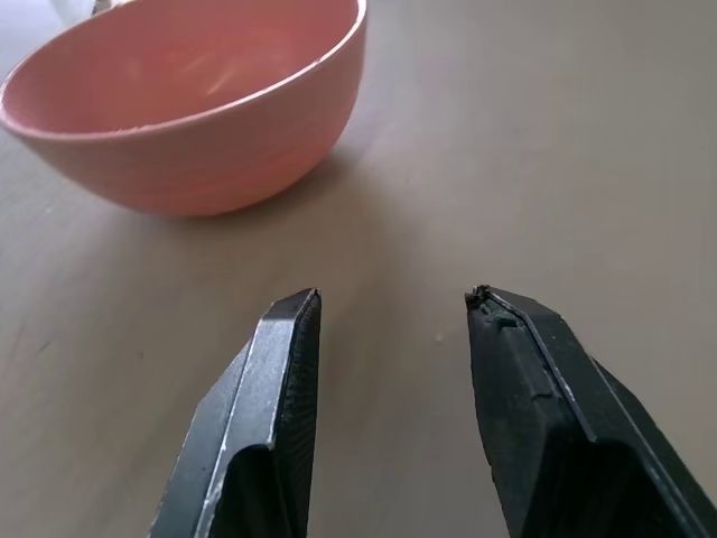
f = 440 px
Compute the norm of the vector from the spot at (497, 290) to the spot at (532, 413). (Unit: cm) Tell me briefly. I'd say 3.4 cm.
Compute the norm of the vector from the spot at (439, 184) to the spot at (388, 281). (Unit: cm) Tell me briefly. I'd say 5.1 cm.
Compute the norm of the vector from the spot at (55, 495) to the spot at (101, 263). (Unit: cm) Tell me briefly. I'd say 8.4 cm.
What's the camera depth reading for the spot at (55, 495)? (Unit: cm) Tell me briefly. 11.2 cm.
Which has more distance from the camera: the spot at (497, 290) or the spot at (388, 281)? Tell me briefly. The spot at (388, 281), I'd say.
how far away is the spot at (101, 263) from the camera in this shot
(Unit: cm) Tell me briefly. Around 16.8 cm.
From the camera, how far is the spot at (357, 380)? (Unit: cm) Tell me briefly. Maybe 10.7 cm.
